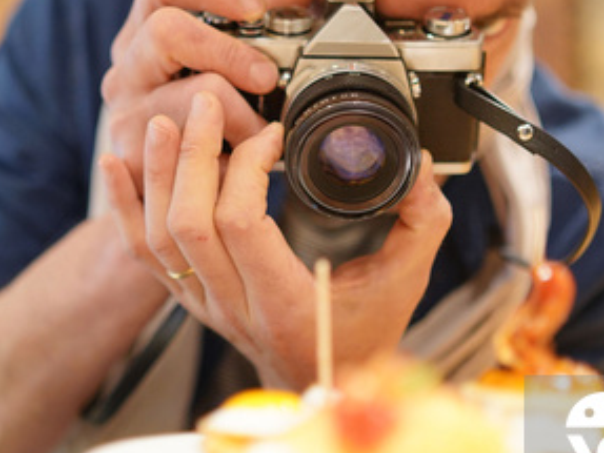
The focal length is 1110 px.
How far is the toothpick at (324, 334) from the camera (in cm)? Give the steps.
Endpoints: (323, 258), (325, 394)
True size ~ 4.4 cm
Apparent size = sqrt((325 - 323)**2 + (394 - 258)**2) = 136 px
Depth = focal length * true size / apparent size = 1110 * 4.4 / 136 = 35.9 cm
